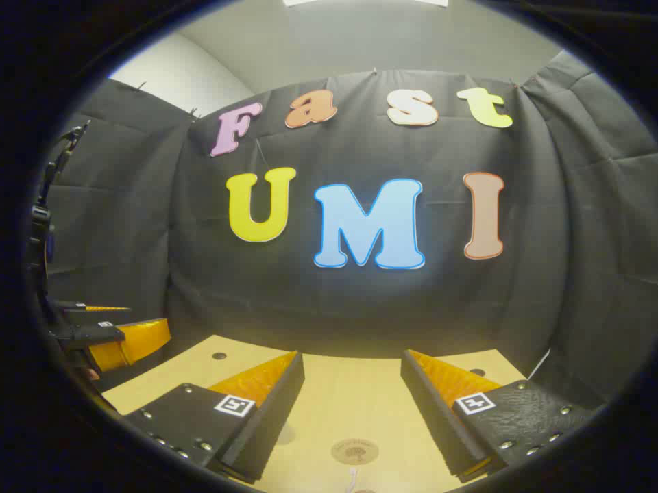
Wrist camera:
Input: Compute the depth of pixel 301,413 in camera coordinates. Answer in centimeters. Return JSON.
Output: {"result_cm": 34.2}
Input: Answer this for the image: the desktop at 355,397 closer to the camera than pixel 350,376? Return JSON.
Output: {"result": true}
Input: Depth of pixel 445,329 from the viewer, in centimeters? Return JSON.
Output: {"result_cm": 59.6}
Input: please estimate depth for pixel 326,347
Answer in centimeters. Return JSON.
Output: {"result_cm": 70.0}
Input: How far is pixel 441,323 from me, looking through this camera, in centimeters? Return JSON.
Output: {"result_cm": 59.7}
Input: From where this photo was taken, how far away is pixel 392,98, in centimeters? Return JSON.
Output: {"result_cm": 55.2}
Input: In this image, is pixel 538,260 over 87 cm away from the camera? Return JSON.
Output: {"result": false}
